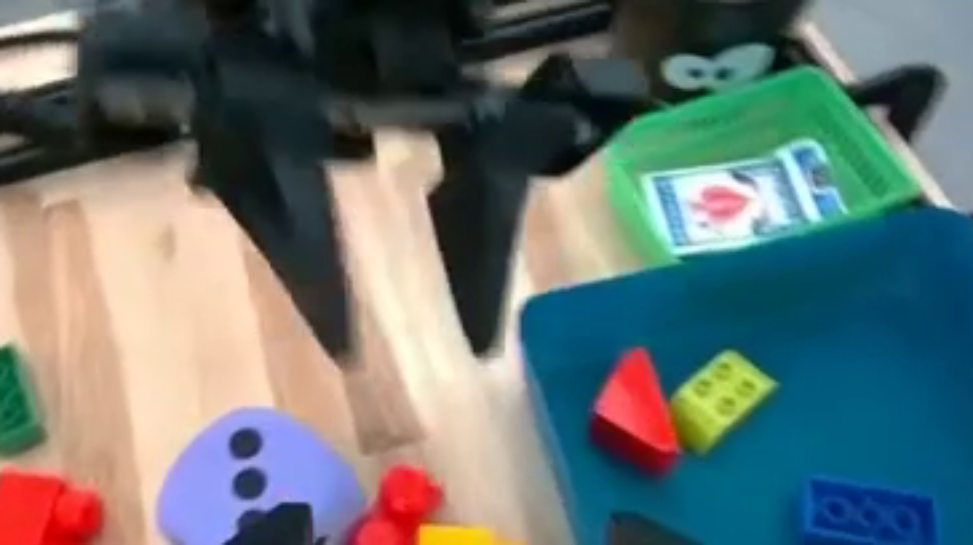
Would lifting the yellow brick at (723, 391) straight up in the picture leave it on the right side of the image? yes
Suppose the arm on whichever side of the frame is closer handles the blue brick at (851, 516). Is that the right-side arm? yes
